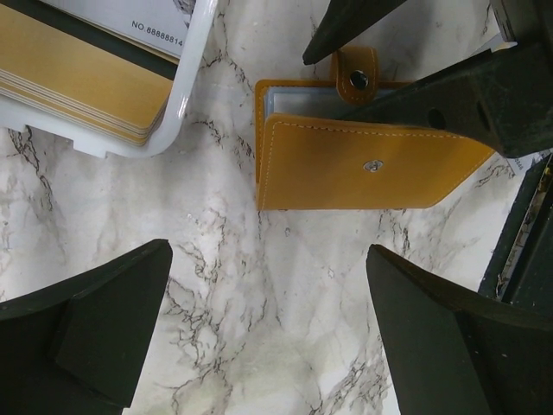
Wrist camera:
The estimated depth of pixel (x=154, y=367) from the camera is 24.4 cm.
Between pixel (x=16, y=120) and pixel (x=113, y=180), the distance is 6.0 cm.
Between pixel (x=113, y=180) and pixel (x=16, y=120), the one that comes first in depth is pixel (x=16, y=120).
The camera is separated from pixel (x=343, y=89) by 16.4 cm.
The estimated depth of pixel (x=467, y=181) from the camera is 21.9 cm.
The camera is separated from pixel (x=416, y=228) by 22.7 cm.
Relative to the camera, pixel (x=341, y=125) sits at a depth of 13.5 cm.
